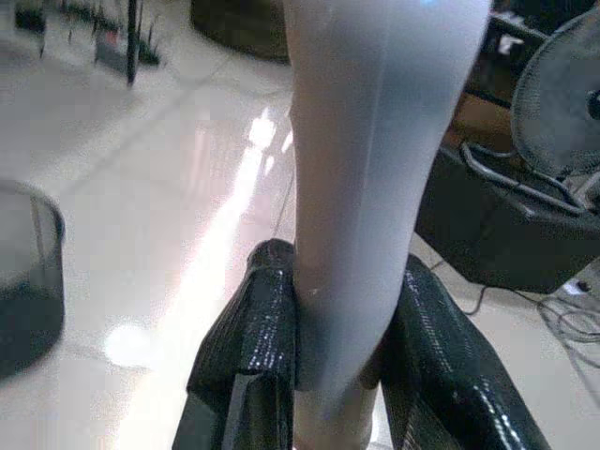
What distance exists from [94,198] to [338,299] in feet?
3.238

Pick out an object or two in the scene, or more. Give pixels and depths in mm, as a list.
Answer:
- fan (557, 89): 950 mm

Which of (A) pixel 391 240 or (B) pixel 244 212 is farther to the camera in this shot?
(B) pixel 244 212

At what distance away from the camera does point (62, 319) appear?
65.4cm

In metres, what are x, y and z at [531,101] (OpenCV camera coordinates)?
(0.580, -0.314, 0.973)

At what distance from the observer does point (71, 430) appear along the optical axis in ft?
1.875

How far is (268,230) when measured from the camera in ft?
3.384

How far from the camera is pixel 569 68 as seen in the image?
0.924m

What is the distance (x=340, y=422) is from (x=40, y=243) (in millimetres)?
679

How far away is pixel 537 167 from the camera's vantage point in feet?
3.604

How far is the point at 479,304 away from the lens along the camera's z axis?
109.3cm

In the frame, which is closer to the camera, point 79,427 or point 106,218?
point 79,427

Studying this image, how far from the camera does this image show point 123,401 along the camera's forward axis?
2.049ft

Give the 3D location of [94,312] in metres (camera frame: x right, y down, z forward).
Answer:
(-0.394, 0.166, 0.718)

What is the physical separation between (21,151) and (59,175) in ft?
0.403

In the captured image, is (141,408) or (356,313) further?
(141,408)

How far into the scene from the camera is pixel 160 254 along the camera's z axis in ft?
2.823

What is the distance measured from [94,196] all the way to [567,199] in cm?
131.1
